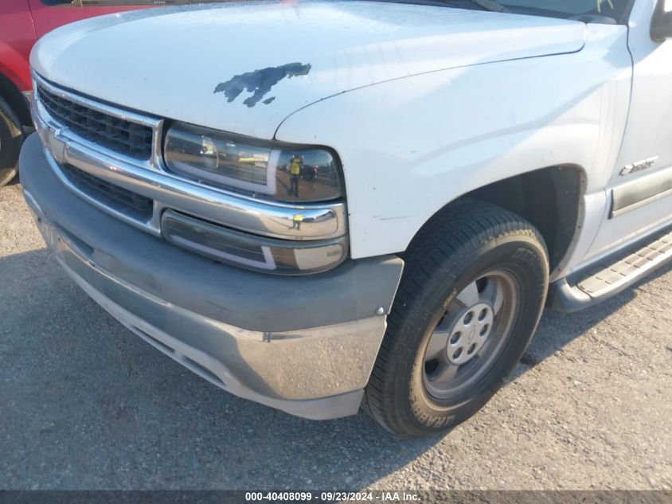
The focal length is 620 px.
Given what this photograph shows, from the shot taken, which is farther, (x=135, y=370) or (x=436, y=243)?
(x=135, y=370)

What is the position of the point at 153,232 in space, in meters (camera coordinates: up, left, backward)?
(0.06, 0.58, -1.96)

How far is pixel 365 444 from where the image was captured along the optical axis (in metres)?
2.47

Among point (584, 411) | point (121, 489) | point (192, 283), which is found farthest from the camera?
point (584, 411)

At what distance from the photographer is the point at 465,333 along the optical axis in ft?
7.84

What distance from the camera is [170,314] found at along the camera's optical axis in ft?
6.18

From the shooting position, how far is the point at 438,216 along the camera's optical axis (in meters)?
2.13

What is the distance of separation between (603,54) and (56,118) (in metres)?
2.11

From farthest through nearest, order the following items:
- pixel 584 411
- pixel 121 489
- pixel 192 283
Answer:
pixel 584 411 > pixel 121 489 > pixel 192 283

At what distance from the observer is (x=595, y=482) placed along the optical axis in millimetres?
2326

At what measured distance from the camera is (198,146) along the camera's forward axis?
179 centimetres

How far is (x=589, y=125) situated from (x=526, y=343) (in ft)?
3.06

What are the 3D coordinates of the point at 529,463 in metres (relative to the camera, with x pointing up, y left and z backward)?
(-0.82, -0.74, -2.39)

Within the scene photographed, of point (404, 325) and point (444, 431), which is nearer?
point (404, 325)

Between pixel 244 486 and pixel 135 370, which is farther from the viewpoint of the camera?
pixel 135 370

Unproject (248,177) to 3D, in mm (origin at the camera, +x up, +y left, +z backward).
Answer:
(208, 245, -1741)

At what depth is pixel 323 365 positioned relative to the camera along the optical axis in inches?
73.4

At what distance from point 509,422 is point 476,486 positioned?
1.35ft

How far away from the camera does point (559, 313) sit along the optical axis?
134 inches

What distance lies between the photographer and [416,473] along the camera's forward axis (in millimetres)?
2344

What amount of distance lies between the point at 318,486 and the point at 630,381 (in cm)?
157

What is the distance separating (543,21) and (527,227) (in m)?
0.79

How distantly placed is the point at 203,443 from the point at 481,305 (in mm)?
1205
